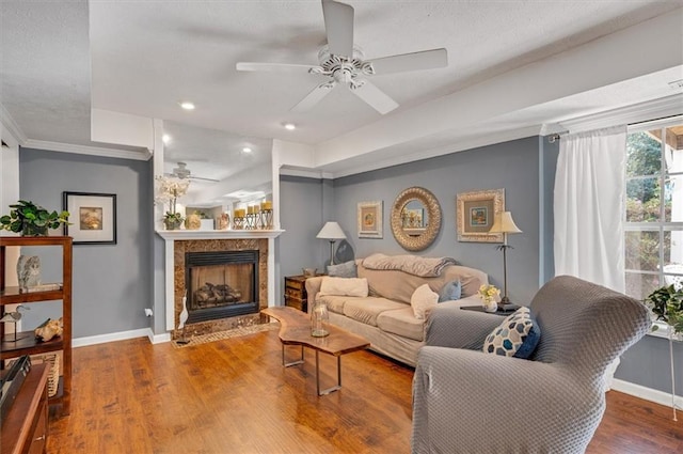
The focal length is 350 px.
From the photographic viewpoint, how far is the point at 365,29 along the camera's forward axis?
224cm

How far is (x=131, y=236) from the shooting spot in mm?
4297

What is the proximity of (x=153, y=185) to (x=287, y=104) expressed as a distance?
6.29 feet

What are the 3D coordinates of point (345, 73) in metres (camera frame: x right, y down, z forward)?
(0.03, -1.04, 2.35)

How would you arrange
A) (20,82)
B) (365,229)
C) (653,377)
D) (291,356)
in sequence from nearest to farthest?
1. (20,82)
2. (653,377)
3. (291,356)
4. (365,229)

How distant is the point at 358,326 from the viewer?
3850 mm

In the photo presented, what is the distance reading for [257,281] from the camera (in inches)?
191

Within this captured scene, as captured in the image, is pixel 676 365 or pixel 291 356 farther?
pixel 291 356

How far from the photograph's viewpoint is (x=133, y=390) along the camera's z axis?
2.89m

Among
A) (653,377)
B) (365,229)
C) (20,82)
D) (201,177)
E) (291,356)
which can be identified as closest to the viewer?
(20,82)

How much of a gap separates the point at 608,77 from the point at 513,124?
887 millimetres

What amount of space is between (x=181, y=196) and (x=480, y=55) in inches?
136

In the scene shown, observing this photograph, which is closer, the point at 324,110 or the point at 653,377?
the point at 653,377

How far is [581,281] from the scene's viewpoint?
1901 millimetres

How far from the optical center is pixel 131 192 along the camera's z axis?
14.1ft

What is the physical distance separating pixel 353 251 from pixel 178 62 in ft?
11.9

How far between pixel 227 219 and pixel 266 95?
1.88m

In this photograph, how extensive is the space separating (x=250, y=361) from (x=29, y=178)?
310 centimetres

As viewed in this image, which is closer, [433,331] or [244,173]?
[433,331]

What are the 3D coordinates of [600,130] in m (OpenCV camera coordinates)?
(2.15, -0.80, 2.88)

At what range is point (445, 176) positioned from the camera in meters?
4.09

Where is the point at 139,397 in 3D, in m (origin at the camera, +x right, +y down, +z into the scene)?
(-1.61, 1.36, 2.76)

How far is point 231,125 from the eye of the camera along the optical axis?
4.25m
